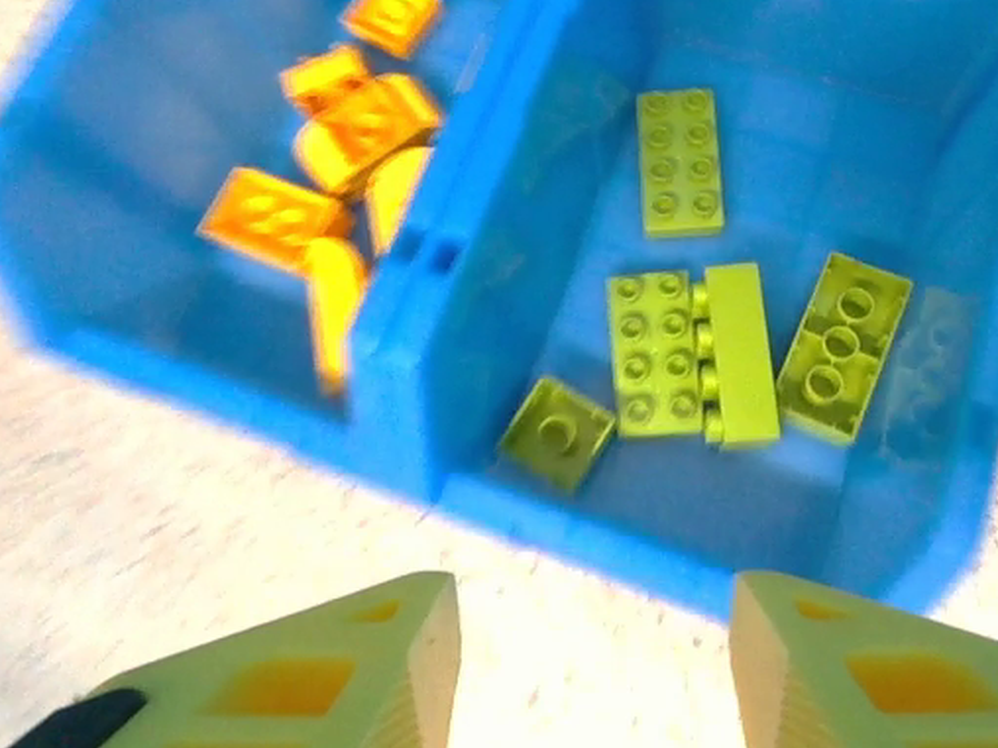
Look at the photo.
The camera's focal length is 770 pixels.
Input: Quick sanity check: is the orange lego @ 262,216 closer than 17 centimetres to the end effector tips? (Y/N)
Output: N
Input: Is the light green lego @ 682,189 on the gripper's right or left side? Answer in a sentence.
Output: Horizontally, the light green lego @ 682,189 is offset from the gripper to the right.
Input: Ignoring left-right and up-down, how far ahead of the fingers along the gripper's pointing direction is the light green lego @ 682,189? Answer in a sentence.
Output: Depth-wise, along the approach, the light green lego @ 682,189 lies in front of the fingers by 23.7 centimetres.
